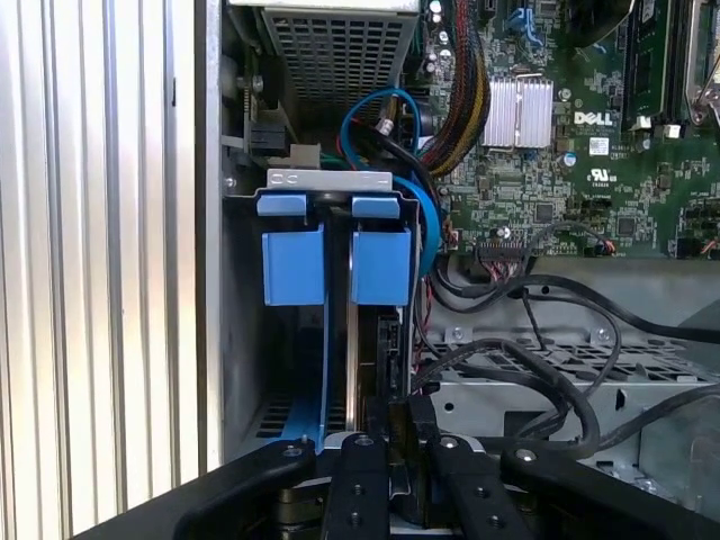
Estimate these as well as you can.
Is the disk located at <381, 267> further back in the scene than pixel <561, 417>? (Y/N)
N
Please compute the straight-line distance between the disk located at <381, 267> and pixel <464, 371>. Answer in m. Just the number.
0.103
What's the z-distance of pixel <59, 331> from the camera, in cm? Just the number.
31.5
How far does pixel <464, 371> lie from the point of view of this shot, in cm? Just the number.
23.3
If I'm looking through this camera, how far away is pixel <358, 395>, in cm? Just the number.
16.8
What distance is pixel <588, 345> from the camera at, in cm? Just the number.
30.5
